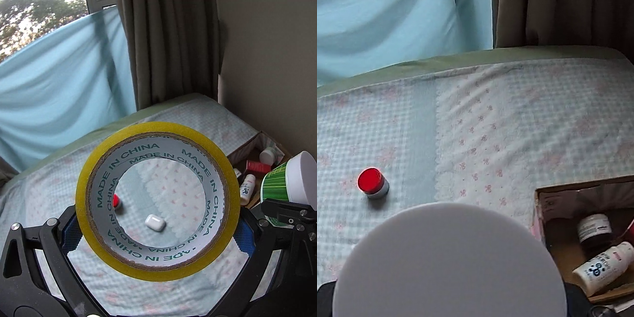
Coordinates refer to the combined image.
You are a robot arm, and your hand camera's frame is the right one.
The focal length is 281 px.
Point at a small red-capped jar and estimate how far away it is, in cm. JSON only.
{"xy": [373, 183], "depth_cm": 50.5}
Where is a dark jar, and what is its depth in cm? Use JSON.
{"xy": [594, 229], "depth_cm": 36.3}
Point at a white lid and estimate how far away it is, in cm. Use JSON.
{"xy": [448, 311], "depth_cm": 7.1}
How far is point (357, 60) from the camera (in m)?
0.94
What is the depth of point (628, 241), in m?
0.37
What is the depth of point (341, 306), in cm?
7.2
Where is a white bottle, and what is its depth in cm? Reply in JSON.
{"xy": [603, 265], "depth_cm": 33.2}
